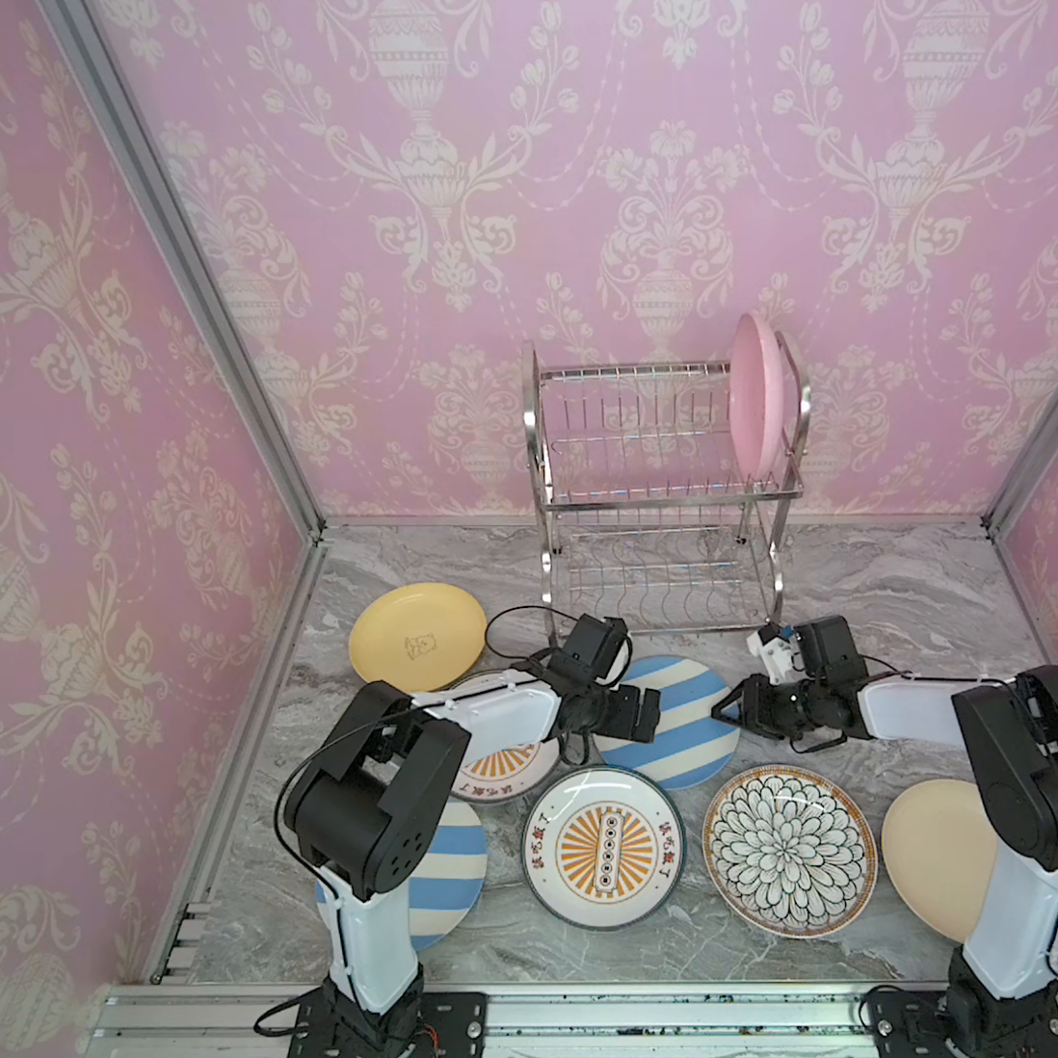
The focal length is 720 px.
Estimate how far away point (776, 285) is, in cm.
94.6
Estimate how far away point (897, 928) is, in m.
0.823
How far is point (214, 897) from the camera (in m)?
0.858
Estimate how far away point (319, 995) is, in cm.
77.3
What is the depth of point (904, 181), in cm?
84.4
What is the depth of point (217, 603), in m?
1.004
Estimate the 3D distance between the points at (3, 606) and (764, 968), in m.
0.844
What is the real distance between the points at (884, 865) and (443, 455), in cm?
87.1
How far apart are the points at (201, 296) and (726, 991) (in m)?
1.062
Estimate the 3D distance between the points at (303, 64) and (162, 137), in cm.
19.7
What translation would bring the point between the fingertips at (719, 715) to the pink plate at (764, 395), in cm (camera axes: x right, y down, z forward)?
1.7, -37.9, -22.0
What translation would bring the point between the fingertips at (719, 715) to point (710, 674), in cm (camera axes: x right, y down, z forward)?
-0.6, -5.1, 4.6
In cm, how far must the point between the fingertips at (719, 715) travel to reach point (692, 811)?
13.9
